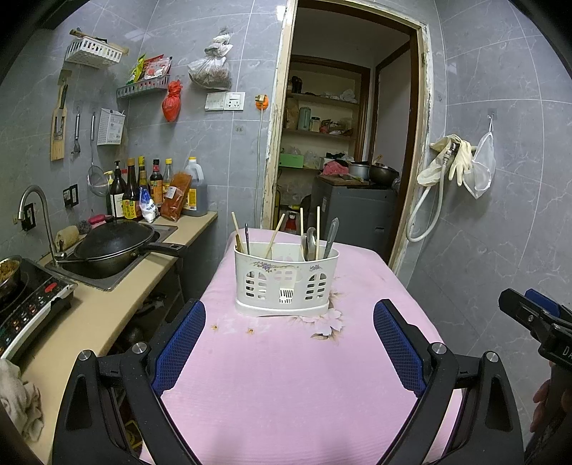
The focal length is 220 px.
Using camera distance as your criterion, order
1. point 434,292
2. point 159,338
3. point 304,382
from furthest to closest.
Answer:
point 434,292
point 304,382
point 159,338

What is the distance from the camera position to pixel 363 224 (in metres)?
1.405

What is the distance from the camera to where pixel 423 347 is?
0.221 feet

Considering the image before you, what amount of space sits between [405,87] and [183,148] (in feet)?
4.976

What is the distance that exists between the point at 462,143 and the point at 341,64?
67.37 inches

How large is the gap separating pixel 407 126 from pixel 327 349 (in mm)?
1492

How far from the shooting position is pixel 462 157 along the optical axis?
24.44 inches

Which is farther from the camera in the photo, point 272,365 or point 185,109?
point 185,109

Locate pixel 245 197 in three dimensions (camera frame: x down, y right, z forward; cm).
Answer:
(-19.5, -18.8, 95.6)

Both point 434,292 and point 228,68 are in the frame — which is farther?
point 434,292

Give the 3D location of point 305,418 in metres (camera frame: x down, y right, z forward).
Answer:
(0.225, 0.023, 0.212)

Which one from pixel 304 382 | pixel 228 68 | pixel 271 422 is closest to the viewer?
pixel 271 422

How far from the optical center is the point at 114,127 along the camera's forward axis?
2.058 feet

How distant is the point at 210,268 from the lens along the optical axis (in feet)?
3.524

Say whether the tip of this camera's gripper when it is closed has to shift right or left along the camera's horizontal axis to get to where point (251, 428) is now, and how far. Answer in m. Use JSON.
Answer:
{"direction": "left", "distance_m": 0.043}

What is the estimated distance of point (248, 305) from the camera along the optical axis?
39.7cm

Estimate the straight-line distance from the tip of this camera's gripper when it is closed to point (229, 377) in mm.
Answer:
222

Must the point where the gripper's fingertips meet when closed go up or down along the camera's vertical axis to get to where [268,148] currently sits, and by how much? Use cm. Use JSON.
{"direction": "up", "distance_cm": 43.1}

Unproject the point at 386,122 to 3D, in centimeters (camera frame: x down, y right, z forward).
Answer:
(-99.9, 83.2, 151.2)

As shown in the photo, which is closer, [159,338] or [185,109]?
[159,338]

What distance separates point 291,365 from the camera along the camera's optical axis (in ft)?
0.973

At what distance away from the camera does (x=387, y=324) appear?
0.301 ft

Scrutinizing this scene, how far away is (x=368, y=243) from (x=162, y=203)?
1293 mm

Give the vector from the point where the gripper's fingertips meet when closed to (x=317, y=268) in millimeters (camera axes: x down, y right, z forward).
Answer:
(11, 51, 240)

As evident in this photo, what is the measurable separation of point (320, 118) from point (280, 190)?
2.873 ft

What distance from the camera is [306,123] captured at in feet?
6.417

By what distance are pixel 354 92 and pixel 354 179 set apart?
1248 mm
